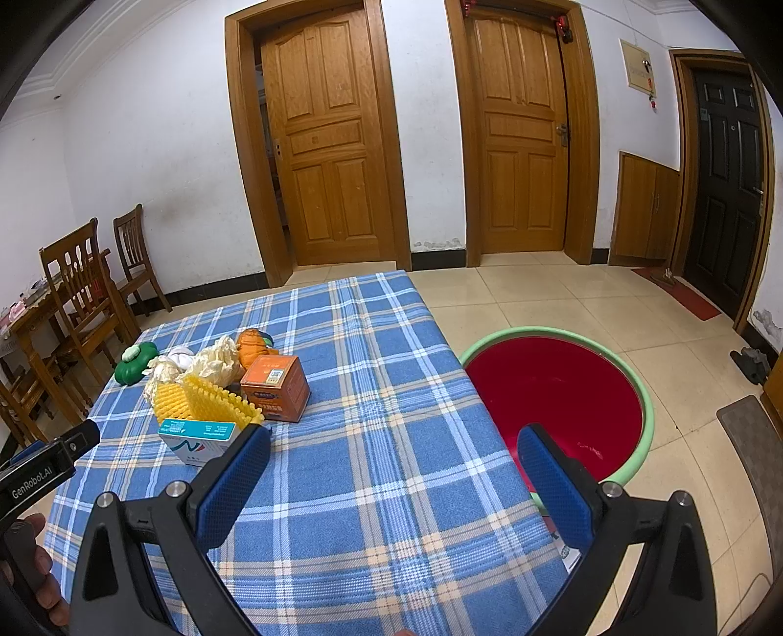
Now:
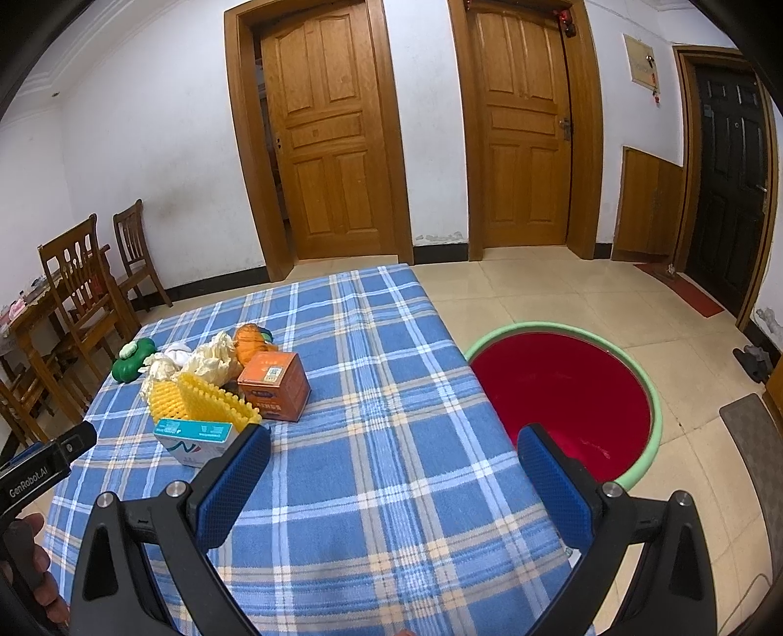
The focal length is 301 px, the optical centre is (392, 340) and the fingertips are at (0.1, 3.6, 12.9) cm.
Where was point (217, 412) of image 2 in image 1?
[221, 412]
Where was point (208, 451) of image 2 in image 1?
[212, 449]
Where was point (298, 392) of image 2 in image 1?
[299, 394]
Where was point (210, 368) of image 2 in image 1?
[214, 370]
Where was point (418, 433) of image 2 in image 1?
[414, 433]
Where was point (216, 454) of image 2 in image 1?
[217, 454]
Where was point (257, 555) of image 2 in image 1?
[258, 550]
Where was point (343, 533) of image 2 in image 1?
[342, 528]
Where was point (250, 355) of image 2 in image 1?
[252, 359]
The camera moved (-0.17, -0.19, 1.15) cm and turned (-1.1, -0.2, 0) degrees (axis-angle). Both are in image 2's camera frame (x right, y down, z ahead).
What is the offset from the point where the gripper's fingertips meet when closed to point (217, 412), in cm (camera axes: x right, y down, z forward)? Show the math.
Same point in image 1: (221, 412)
Lens distortion: too large to triangulate
Depth by eye ≈ 19.7 cm
Right of the camera ≈ -13.4 cm
Down from the camera ≈ 5.5 cm
From the fingertips = (right, down, depth) - fingertips = (-13.4, 5.5, 19.7) - (0.1, 3.6, 12.9) = (-13.5, 1.9, 6.8) cm
Is that point where the fingertips would close? no
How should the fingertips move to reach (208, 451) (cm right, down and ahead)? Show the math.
Same point in image 1: (212, 449)
Lens distortion: too large to triangulate
Depth by eye ≈ 19.4 cm
Right of the camera ≈ -14.6 cm
Down from the camera ≈ 8.8 cm
From the fingertips = (right, down, depth) - fingertips = (-14.6, 8.8, 19.4) - (0.1, 3.6, 12.9) = (-14.7, 5.2, 6.5) cm
Is that point where the fingertips would close? no
